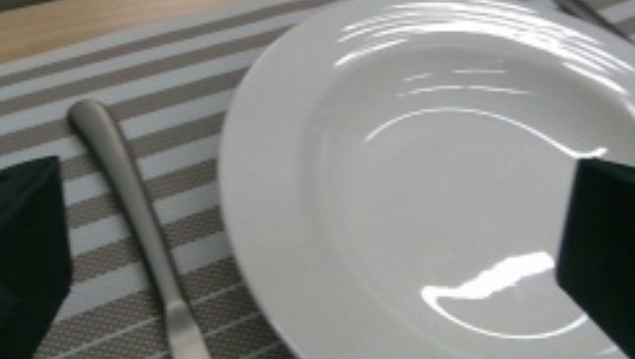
how far past point (292, 232) is the plate at (472, 225), depth-wise
(Unit: m) Tell me briefly.
The difference in camera distance, the plate at (472, 225) minus point (292, 232), is 0.041 m.
Depth estimate for the knife at (165, 277), please. (Unit: m) Tell me briefly.
Relative to the camera, the knife at (165, 277) sits at a depth of 0.196 m.
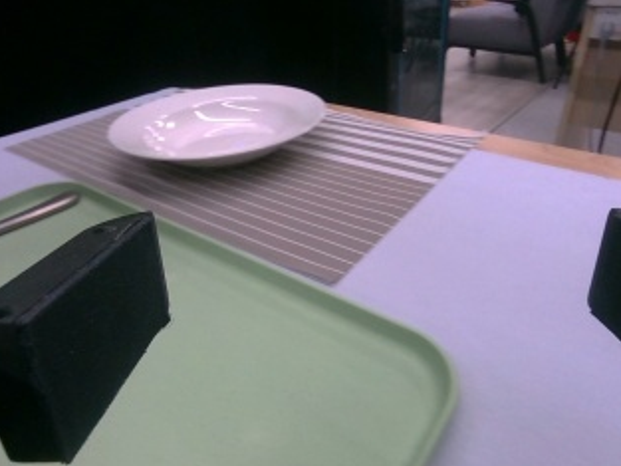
how far past the metal handle at (4, 227) is point (284, 36), depth-wise
(Unit: m) Tell me briefly.
The difference in camera distance, point (284, 36) minus the metal handle at (4, 227), is 0.982 m.
Depth estimate for point (147, 129), please. (Unit: m) Tell me briefly.
Relative to the camera, point (147, 129) sits at a depth of 0.453 m.
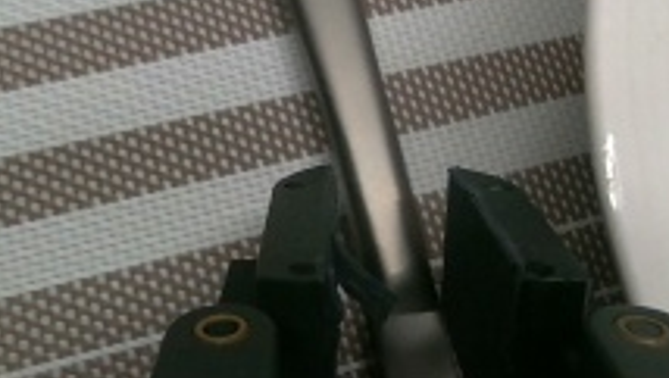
how far past point (642, 223) is the knife at (370, 176), depth-wise
(Unit: m) Tell me briefly.
The difference in camera distance, the knife at (370, 176) minus point (642, 223), is 0.033 m.
Depth estimate for point (273, 335), please. (Unit: m) Tell me briefly.
Relative to the camera, point (273, 335) sits at a depth of 0.068 m.
